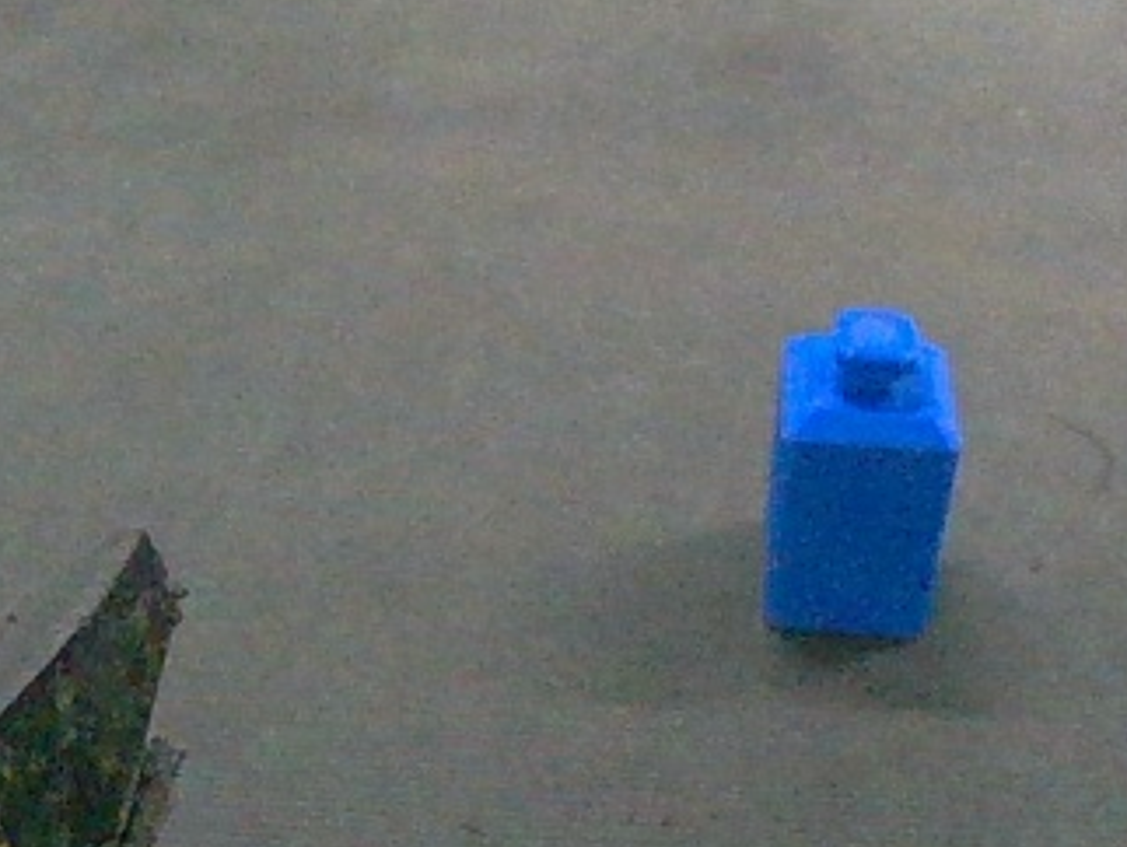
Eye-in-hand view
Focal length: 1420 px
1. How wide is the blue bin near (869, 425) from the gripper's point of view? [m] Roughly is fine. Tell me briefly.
Just about 0.05 m.
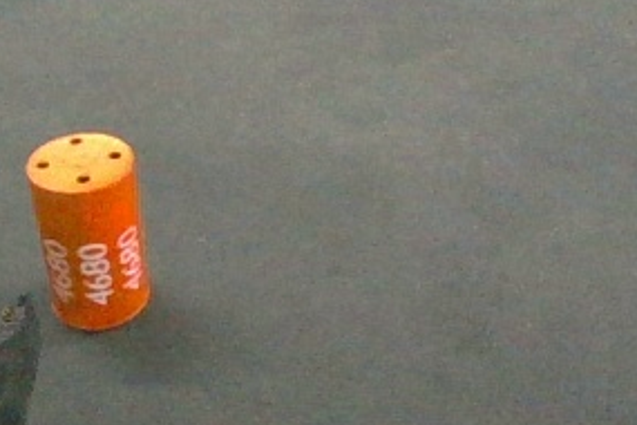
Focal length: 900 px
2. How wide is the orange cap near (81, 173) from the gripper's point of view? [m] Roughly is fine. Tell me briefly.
Just about 0.04 m.
